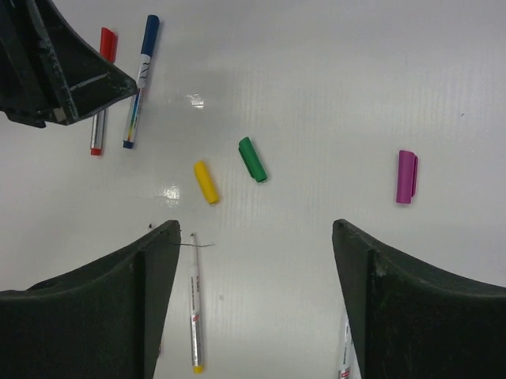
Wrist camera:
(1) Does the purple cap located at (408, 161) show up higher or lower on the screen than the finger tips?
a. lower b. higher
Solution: b
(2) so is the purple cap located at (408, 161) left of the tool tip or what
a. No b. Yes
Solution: a
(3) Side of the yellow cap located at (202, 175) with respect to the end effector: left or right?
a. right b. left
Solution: b
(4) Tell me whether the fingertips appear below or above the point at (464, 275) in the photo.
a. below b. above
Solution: b
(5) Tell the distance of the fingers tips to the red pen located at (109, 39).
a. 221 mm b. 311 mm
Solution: b
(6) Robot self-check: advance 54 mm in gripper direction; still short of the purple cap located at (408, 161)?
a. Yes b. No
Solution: a
